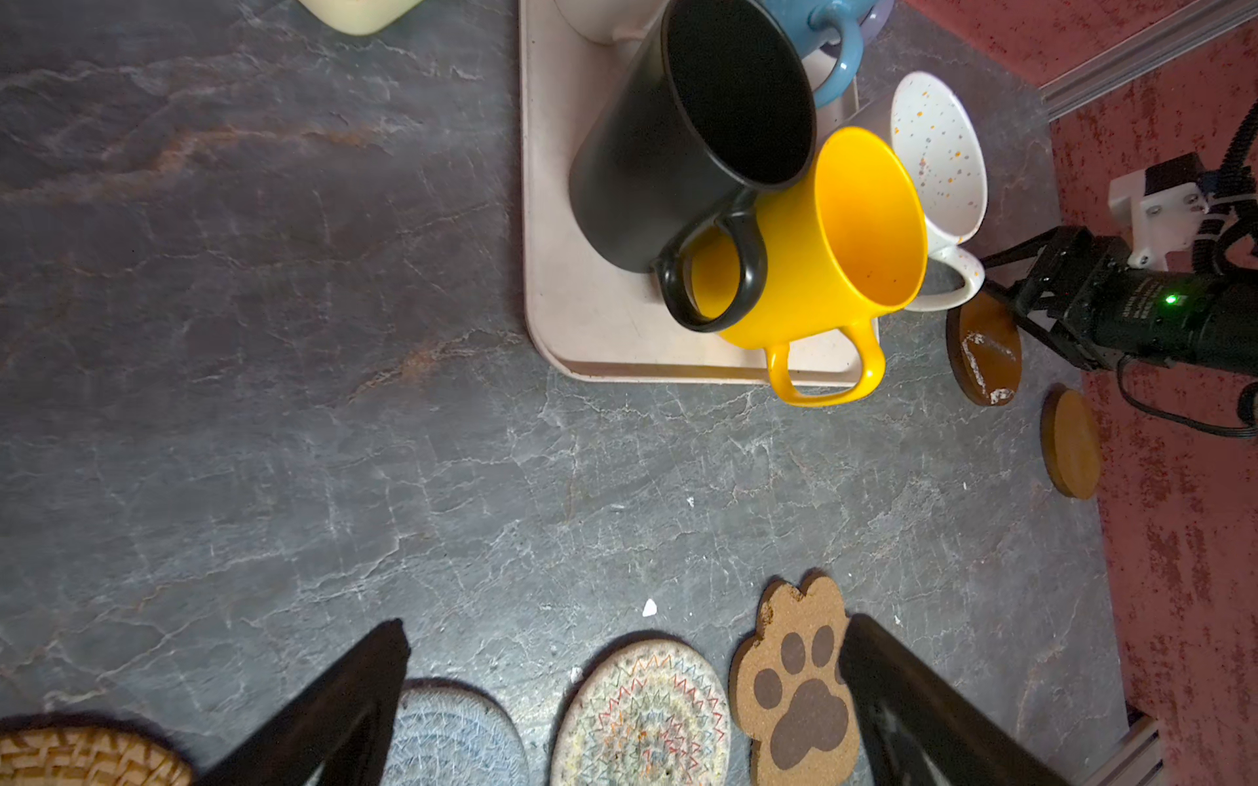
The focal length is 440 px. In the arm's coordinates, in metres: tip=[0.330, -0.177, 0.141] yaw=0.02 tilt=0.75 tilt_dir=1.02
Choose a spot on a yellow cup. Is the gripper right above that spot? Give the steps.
Yellow cup: pixel (845, 224)
Going straight down, the gripper lands at: (495, 544)
Gap right in the picture ≈ 0.171 m
Gap up in the picture ≈ 0.157 m
Picture right, in the arm's axes = (cos(yaw), sin(yaw)) = (cos(0.02), sin(0.02)) = (1.000, 0.020)
Picture up, in the arm's axes = (-sin(yaw), cos(yaw)) = (-0.020, 1.000)
Move = gap right × picture right + gap up × picture up = 0.171 × (1.000, 0.020) + 0.157 × (-0.020, 1.000) = (0.168, 0.160) m
Target = tip + move = (0.330, -0.177) + (0.168, 0.160) = (0.498, -0.017) m
Distance to move = √(0.168² + 0.160²) = 0.232 m
Lined up (within 0.02 m)? 0.232 ≥ 0.02, so no
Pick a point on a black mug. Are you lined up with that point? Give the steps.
Black mug: pixel (666, 175)
Going straight down, the gripper lands at: (495, 544)
Gap right in the picture ≈ 0.047 m
Gap up in the picture ≈ 0.144 m
Picture right, in the arm's axes = (cos(yaw), sin(yaw)) = (cos(0.02), sin(0.02)) = (1.000, 0.020)
Picture up, in the arm's axes = (-sin(yaw), cos(yaw)) = (-0.020, 1.000)
Move = gap right × picture right + gap up × picture up = 0.047 × (1.000, 0.020) + 0.144 × (-0.020, 1.000) = (0.044, 0.145) m
Target = tip + move = (0.330, -0.177) + (0.044, 0.145) = (0.374, -0.032) m
Distance to move = √(0.044² + 0.145²) = 0.152 m
Lined up (within 0.02 m)? 0.152 ≥ 0.02, so no
